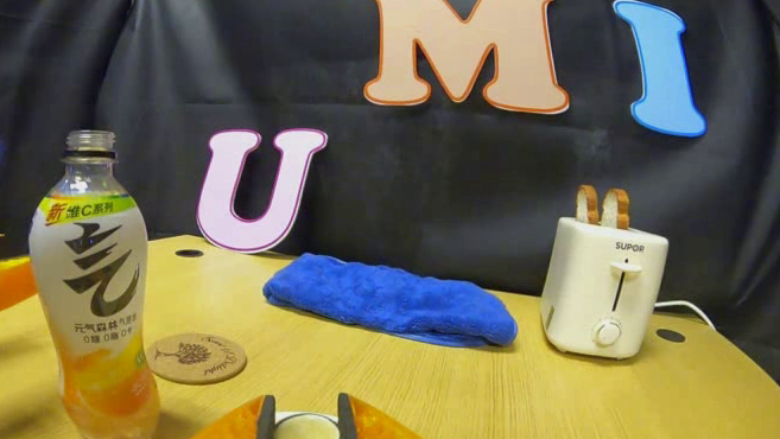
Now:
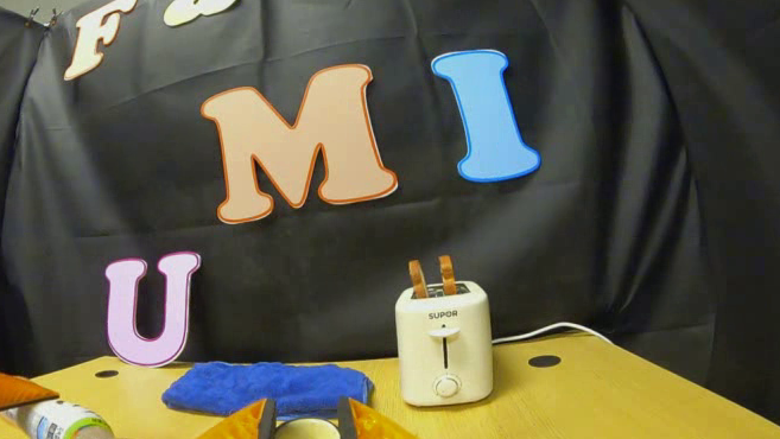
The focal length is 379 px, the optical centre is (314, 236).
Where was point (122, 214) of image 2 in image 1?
[243, 83]
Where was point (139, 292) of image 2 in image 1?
[246, 167]
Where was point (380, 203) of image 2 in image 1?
[546, 120]
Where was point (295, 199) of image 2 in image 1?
[455, 93]
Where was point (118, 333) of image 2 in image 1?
[210, 210]
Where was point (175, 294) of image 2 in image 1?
[288, 174]
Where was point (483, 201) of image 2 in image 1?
[646, 150]
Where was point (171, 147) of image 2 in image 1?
[315, 21]
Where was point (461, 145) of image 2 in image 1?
[636, 86]
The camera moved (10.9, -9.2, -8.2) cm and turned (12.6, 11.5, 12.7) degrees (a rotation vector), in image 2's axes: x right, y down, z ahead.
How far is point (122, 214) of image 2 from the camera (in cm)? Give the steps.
Same point in image 1: (243, 83)
Lens distortion: too large to triangulate
Depth by eye: about 88.8 cm
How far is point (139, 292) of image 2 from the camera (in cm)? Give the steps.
Same point in image 1: (246, 167)
Lens distortion: too large to triangulate
Depth by eye: about 86.4 cm
